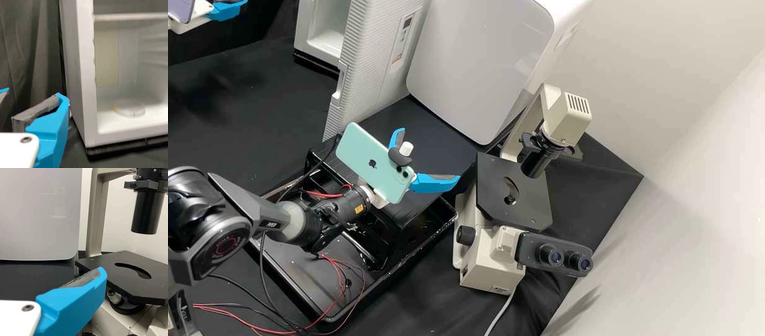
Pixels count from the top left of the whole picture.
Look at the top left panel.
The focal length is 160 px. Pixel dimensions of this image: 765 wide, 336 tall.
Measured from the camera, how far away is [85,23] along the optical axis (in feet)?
0.918

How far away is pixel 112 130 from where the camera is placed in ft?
1.104

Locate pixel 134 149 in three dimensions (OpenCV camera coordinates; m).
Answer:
(0.117, 0.152, 0.378)

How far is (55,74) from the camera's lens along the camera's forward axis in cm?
70.7

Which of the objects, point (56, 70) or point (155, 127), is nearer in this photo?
point (155, 127)

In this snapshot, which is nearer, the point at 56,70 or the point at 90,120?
the point at 90,120

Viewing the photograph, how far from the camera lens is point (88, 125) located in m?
0.326

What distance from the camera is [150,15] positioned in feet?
1.013

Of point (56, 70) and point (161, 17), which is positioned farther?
point (56, 70)

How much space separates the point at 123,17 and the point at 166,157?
0.329 meters

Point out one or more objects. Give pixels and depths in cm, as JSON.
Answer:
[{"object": "shelf", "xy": [138, 16], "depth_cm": 30.3}]

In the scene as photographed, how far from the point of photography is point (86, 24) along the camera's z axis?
281mm

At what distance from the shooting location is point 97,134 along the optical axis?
333mm

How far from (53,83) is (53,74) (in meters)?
0.042

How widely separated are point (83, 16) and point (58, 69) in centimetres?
44.8

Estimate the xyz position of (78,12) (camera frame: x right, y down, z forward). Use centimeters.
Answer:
(-0.9, -12.5, 27.5)

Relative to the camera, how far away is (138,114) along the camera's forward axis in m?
0.363

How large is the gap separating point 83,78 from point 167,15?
202mm
